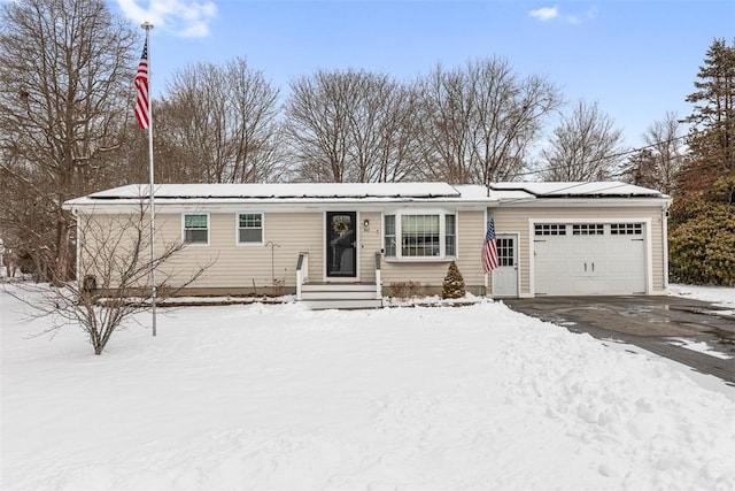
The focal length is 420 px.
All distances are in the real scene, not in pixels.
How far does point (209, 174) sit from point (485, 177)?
53.5ft

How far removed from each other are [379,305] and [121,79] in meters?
16.0

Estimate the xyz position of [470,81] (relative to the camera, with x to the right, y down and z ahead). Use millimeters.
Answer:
(6390, -10210, 26031)

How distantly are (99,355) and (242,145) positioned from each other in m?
19.7

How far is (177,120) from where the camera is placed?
922 inches

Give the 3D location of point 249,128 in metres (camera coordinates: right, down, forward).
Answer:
(-6.90, -6.86, 24.53)

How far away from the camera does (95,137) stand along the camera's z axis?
18.3m

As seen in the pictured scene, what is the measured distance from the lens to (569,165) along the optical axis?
26797 mm

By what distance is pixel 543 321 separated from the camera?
902cm

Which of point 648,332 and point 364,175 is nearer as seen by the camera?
point 648,332

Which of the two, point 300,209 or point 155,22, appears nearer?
point 155,22

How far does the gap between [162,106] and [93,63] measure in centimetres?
571

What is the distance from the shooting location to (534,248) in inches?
535

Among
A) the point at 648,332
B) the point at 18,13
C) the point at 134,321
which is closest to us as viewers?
the point at 648,332

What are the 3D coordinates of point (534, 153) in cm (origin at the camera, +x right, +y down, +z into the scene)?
(1073, -590, 2688)

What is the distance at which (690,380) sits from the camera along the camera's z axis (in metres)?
4.59

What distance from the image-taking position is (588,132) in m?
27.0

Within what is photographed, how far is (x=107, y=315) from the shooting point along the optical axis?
266 inches

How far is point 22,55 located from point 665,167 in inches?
1375

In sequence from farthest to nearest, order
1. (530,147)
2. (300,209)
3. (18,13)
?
(530,147) > (18,13) > (300,209)

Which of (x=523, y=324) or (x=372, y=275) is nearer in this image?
(x=523, y=324)

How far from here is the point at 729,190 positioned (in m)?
16.0

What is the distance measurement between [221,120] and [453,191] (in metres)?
16.5
